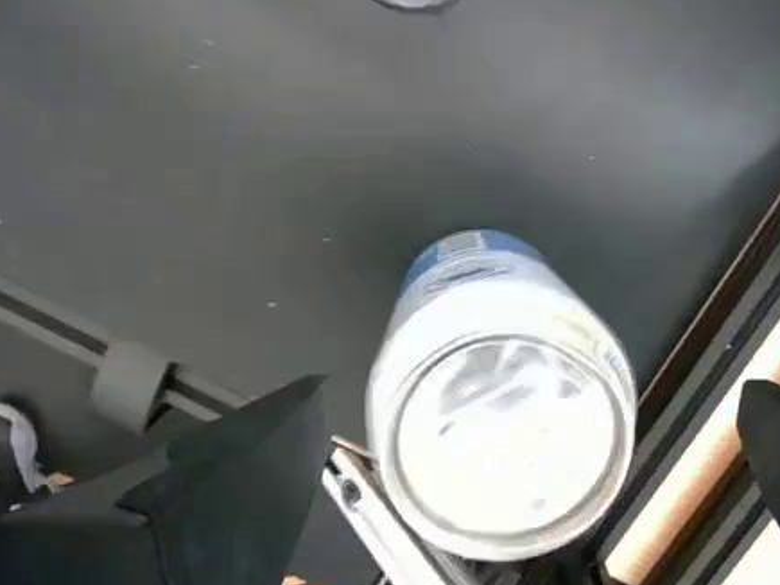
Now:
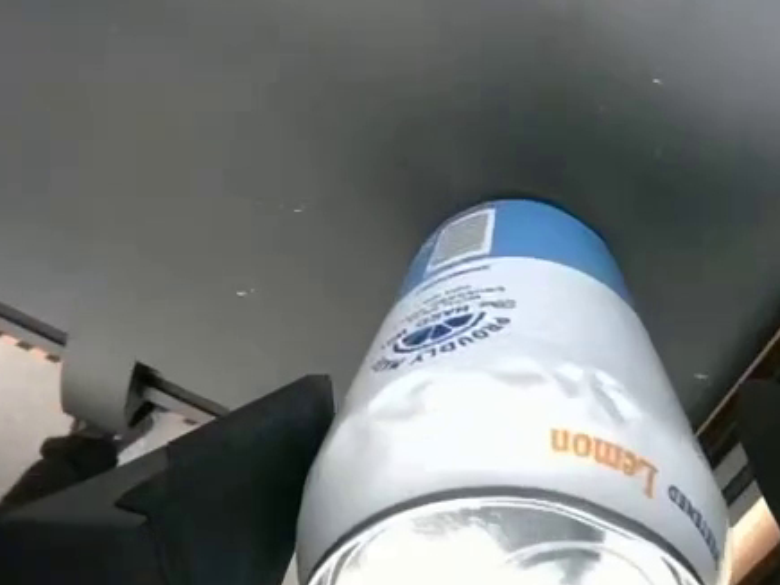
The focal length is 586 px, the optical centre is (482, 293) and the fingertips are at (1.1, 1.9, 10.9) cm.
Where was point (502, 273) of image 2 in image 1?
[493, 259]
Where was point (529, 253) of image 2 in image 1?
[506, 253]
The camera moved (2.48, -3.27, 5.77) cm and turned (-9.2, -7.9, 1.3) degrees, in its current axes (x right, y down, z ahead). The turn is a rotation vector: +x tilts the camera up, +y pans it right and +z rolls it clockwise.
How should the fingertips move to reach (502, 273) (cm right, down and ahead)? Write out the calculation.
In image 1: (493, 259)
Lens distortion: small
With the camera's turn undone = (493, 259) rotated by (9.2, 7.9, -1.3) degrees = (574, 161)
Shift in y = 161 - 273 = -112 px
Pixels from centre = 161 - 293 = -132 px
Depth = (focal length * move down - pixels from centre * move ahead) / shift = (586 * (-3.27) - (-132) * 5.77) / (-112) = (-1916.22 - (-761.64)) / (-112) = -1154.58 / (-112) = 10.3 cm
Right of the camera = (x - centre x) * depth / focal length = (502 - 482) * 10.3 / 586 = 0.4 cm
Down from the camera = (y - centre y) * depth / focal length = (273 - 293) * 10.3 / 586 = -0.4 cm
From the fingertips = (right, down, depth) - fingertips = (0.4, -0.4, 10.3) - (1.1, 1.9, 10.9) = (-0.7, -2.3, -0.6) cm
Would closing now pinch that exact spot? no
